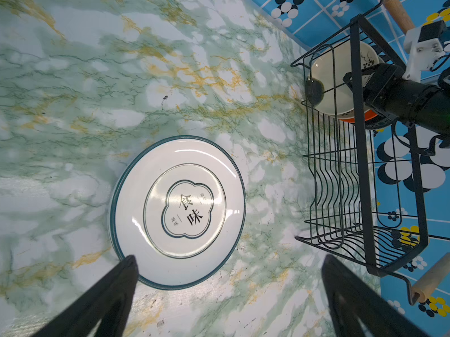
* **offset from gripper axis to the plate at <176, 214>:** 65 mm to the left, 87 mm down
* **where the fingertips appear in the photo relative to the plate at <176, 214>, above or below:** below
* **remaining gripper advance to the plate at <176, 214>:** 129 mm
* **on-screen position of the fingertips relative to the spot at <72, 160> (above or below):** below
